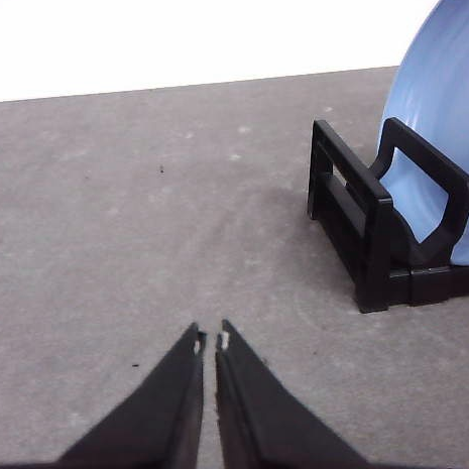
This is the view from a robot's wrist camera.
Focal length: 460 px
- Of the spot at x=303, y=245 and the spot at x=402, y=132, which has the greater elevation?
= spot at x=402, y=132
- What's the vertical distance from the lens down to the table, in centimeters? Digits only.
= 20.4
